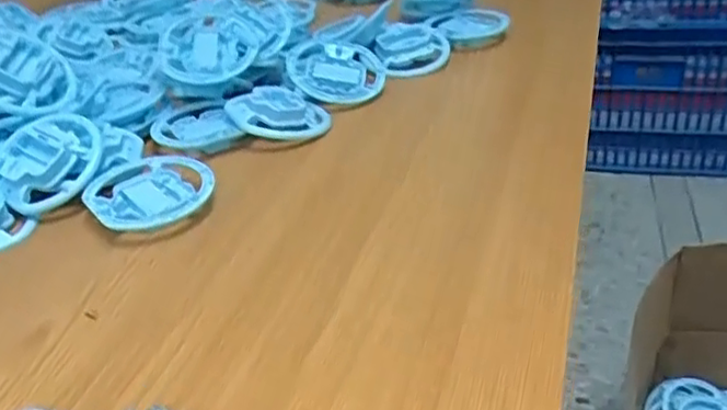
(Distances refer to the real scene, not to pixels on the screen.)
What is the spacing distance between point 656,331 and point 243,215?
0.798 metres

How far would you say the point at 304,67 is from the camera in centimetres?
78.5

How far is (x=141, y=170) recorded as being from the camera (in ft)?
2.093

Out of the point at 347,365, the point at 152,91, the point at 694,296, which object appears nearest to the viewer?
the point at 347,365

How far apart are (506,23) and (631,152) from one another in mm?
1074

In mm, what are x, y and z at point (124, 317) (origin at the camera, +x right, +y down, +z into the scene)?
(-163, 77, 492)

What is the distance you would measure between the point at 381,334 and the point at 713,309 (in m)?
0.860

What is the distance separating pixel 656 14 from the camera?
4.830 ft

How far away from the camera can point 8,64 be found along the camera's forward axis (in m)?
0.683

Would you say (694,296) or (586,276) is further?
(586,276)

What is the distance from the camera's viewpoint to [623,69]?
5.266 feet

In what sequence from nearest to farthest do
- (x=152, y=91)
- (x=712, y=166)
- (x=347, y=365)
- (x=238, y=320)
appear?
(x=347, y=365), (x=238, y=320), (x=152, y=91), (x=712, y=166)

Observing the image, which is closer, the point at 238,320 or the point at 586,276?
the point at 238,320

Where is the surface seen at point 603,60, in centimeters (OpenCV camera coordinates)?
(52.6, -31.5, 157.9)

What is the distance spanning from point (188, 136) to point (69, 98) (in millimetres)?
129

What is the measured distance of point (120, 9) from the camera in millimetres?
1124

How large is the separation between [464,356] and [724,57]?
139.4 centimetres

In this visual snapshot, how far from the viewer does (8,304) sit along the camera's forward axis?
0.515 metres

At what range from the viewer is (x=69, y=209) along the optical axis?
627mm

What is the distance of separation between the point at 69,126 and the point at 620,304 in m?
1.248

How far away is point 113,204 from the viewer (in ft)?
1.965

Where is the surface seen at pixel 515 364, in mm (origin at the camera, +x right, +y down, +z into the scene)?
(90, 94, 428)

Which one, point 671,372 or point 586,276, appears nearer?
point 671,372
